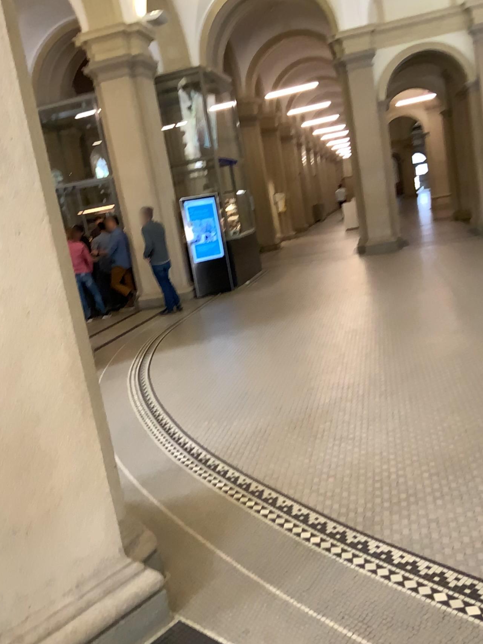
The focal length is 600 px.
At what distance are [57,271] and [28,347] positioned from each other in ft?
0.91

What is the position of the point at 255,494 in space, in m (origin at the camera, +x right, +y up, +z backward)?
(0.07, -0.90, -3.13)

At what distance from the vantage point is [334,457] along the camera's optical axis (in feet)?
11.2

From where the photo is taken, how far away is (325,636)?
2045mm

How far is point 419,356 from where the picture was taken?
4.93 metres

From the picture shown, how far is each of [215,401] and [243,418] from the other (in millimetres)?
502

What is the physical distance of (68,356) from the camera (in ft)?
6.83

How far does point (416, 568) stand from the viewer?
232cm

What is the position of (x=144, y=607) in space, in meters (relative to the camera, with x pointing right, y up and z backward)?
(-0.36, -1.05, -2.22)

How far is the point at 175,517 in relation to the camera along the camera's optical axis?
9.98 ft

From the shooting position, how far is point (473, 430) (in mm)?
3470

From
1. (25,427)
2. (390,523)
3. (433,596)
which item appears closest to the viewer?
(25,427)

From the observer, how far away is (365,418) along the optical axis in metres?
3.91

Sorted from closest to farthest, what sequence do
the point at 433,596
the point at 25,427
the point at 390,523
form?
the point at 25,427 → the point at 433,596 → the point at 390,523

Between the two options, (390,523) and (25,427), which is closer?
(25,427)

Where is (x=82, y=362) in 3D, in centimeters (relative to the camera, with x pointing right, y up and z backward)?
(-57, -14, -215)

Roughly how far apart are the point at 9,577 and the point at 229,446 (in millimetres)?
2025

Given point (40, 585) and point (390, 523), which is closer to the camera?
point (40, 585)

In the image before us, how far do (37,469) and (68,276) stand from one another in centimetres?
66

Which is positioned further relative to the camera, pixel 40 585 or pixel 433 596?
pixel 433 596

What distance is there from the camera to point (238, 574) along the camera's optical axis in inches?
97.3

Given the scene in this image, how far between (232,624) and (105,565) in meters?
0.51

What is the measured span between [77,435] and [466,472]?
194 centimetres
